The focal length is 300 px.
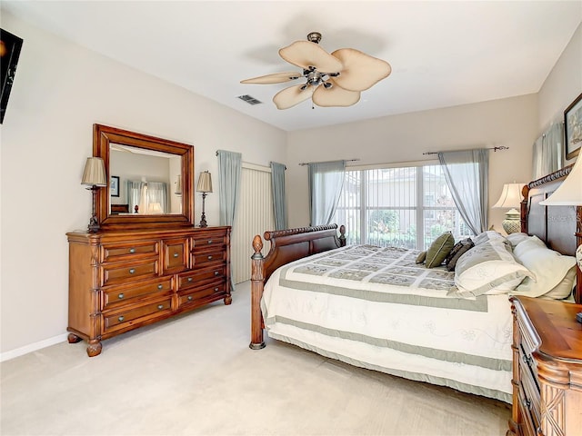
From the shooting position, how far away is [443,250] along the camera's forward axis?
107 inches

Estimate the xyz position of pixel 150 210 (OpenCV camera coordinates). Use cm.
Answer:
(-169, -9, 358)

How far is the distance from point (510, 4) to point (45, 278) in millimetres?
4599

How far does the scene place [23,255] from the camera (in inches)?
102

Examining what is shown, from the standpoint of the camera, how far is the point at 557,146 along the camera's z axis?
3.04 m

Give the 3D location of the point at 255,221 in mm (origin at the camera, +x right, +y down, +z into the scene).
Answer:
(-644, 59, 5461)

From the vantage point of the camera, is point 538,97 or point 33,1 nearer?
point 33,1

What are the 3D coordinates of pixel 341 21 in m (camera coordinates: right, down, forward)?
(0.43, -1.68, 2.54)

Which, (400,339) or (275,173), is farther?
(275,173)

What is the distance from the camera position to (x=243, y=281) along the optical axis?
518 centimetres

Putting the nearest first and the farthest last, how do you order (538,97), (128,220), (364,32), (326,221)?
(364,32)
(128,220)
(538,97)
(326,221)

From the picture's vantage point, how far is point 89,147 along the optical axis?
3.03 m

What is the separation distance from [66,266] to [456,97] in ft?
17.3

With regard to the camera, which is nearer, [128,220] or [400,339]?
[400,339]

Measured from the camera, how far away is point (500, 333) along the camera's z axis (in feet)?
5.71

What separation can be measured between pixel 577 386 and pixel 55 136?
3.82m

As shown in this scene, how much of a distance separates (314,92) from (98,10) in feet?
6.29

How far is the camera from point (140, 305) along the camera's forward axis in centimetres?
294

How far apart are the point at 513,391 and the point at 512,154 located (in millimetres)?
3873

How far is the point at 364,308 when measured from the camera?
7.00 feet

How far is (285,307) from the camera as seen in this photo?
98.7 inches

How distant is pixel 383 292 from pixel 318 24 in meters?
2.31

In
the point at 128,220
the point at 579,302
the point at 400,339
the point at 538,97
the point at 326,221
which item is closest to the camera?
the point at 579,302
